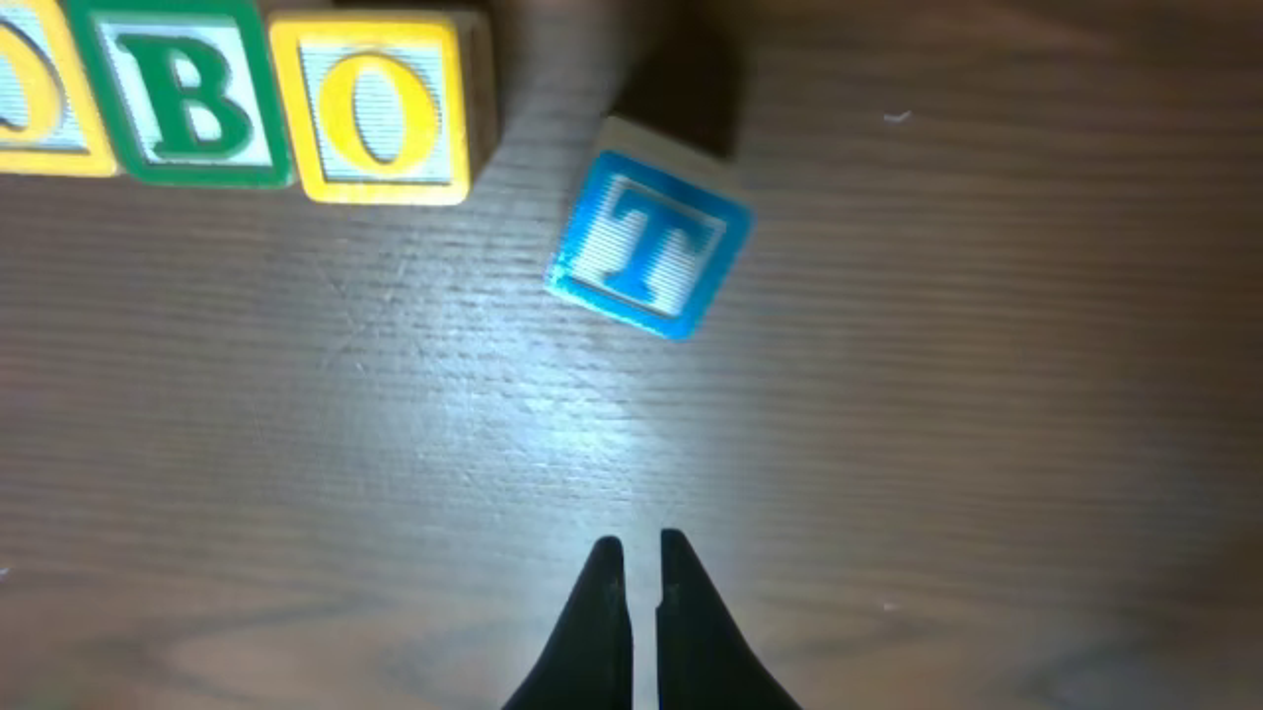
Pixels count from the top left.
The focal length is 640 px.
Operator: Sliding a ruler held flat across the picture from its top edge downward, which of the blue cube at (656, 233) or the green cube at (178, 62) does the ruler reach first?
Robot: the green cube
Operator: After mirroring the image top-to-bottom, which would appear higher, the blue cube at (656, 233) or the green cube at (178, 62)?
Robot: the blue cube
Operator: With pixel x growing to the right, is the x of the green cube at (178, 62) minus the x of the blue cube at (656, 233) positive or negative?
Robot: negative
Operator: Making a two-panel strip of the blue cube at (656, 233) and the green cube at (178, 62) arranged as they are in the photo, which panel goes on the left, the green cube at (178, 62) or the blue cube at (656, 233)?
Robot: the green cube
